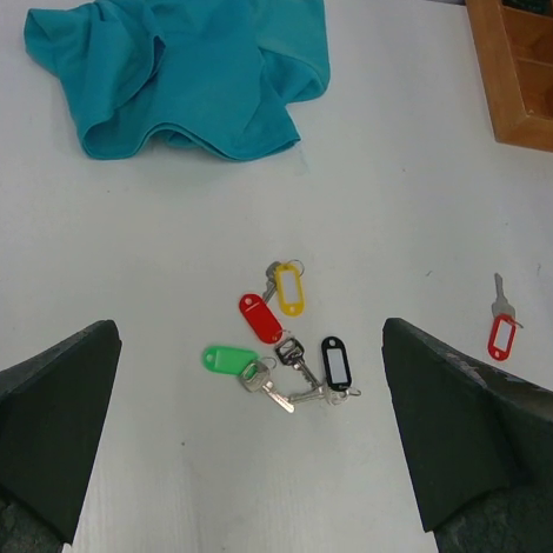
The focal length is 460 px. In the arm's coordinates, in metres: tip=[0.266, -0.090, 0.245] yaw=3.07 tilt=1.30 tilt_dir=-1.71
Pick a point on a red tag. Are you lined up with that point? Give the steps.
Red tag: at (502, 330)
Going straight down, the gripper lands at: (187, 411)
Gap right in the image ≈ 0.305 m
Gap up in the image ≈ 0.081 m
Image right, in the arm's axes = (cos(yaw), sin(yaw)) = (cos(3.07), sin(3.07)) = (-0.997, 0.072)
Image up, in the arm's axes = (-sin(yaw), cos(yaw)) = (-0.072, -0.997)
Move = gap right × image right + gap up × image up = 0.305 × (-0.997, 0.072) + 0.081 × (-0.072, -0.997) = (-0.310, -0.059) m
New position = tip + move = (0.266, -0.090) + (-0.310, -0.059) = (-0.044, -0.149) m
Distance to move = √((-0.310)² + (-0.059)²) = 0.316 m
Lined up (within 0.02 m)? 0.316 ≥ 0.02, so no
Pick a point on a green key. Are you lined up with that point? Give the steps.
Green key: at (222, 359)
Going straight down, the gripper lands at: (187, 411)
Gap right in the image ≈ 0.026 m
Gap up in the image ≈ 0.041 m
Image right, in the arm's axes = (cos(yaw), sin(yaw)) = (cos(3.07), sin(3.07)) = (-0.997, 0.072)
Image up, in the arm's axes = (-sin(yaw), cos(yaw)) = (-0.072, -0.997)
Move = gap right × image right + gap up × image up = 0.026 × (-0.997, 0.072) + 0.041 × (-0.072, -0.997) = (-0.029, -0.039) m
New position = tip + move = (0.266, -0.090) + (-0.029, -0.039) = (0.237, -0.129) m
Distance to move = √((-0.029)² + (-0.039)²) = 0.049 m
Lined up (within 0.02 m)? 0.049 ≥ 0.02, so no
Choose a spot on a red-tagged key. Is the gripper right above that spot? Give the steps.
Red-tagged key: at (254, 308)
Going straight down, the gripper lands at: (187, 411)
Gap right in the image ≈ 0.053 m
Gap up in the image ≈ 0.085 m
Image right, in the arm's axes = (cos(yaw), sin(yaw)) = (cos(3.07), sin(3.07)) = (-0.997, 0.072)
Image up, in the arm's axes = (-sin(yaw), cos(yaw)) = (-0.072, -0.997)
Move = gap right × image right + gap up × image up = 0.053 × (-0.997, 0.072) + 0.085 × (-0.072, -0.997) = (-0.059, -0.081) m
New position = tip + move = (0.266, -0.090) + (-0.059, -0.081) = (0.207, -0.171) m
Distance to move = √((-0.059)² + (-0.081)²) = 0.100 m
Lined up (within 0.02 m)? 0.100 ≥ 0.02, so no
